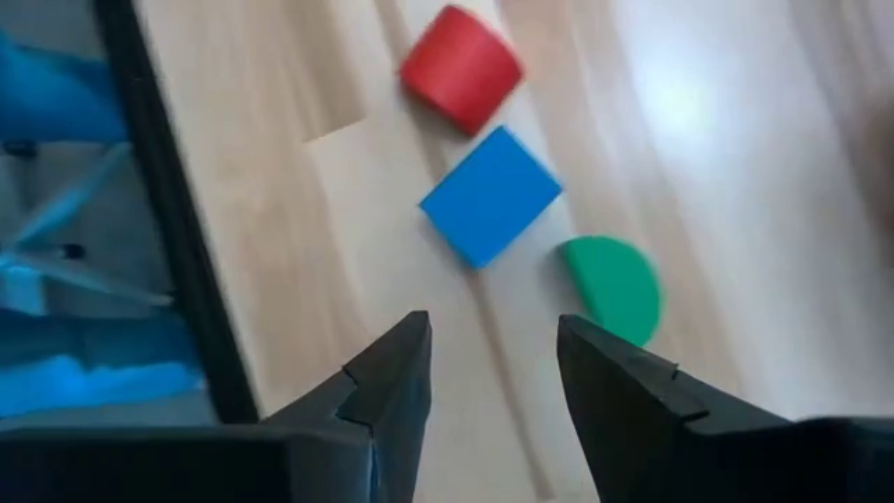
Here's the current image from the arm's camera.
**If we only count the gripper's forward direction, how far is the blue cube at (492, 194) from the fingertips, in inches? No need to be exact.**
That'd be 2 in.

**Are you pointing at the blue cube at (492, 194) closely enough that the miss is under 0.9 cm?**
no

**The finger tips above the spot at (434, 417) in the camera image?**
Yes.

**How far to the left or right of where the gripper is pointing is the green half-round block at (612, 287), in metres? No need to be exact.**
For the green half-round block at (612, 287): 0.04 m right.

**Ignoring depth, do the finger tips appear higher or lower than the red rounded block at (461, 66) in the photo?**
In the photo, the finger tips appear lower than the red rounded block at (461, 66).

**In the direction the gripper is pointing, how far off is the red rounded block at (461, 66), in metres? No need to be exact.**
Still 0.06 m.

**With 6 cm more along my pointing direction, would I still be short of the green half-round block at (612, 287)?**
no

